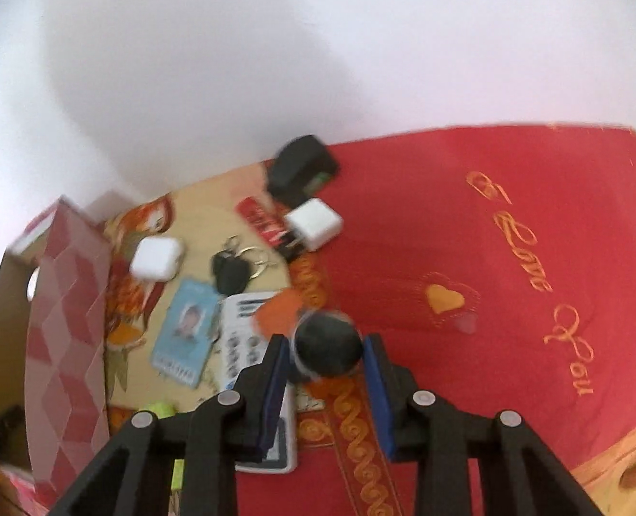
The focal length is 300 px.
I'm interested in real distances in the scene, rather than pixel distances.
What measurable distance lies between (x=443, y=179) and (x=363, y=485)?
27.0cm

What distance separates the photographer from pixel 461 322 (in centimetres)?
19.8

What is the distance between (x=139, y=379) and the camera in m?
0.21

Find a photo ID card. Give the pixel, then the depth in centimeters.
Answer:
[183,332], 22.5 centimeters

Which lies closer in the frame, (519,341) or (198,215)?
(519,341)

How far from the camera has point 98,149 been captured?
9.74 inches

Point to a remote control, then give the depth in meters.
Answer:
(245,328), 0.213 meters

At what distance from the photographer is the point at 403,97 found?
0.26 meters

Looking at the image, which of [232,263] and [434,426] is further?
[232,263]

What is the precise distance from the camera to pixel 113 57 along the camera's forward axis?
0.17 m

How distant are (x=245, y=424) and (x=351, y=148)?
28.3cm

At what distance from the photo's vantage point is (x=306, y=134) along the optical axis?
290 millimetres

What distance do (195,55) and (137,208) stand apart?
0.20 m

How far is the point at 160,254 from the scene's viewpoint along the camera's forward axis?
249mm

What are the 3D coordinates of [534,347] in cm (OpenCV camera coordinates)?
(17.0, 6.9, 17.6)

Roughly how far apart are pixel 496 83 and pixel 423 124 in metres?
0.11

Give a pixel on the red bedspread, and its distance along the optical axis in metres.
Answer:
(485, 241), 0.223 metres

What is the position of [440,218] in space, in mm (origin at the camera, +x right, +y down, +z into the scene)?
(108, -35, 241)

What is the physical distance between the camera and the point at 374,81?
0.25 meters

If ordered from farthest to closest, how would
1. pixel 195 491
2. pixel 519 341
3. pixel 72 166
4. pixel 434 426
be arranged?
pixel 72 166, pixel 519 341, pixel 434 426, pixel 195 491

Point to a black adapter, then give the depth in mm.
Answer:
(300, 169), 252 mm
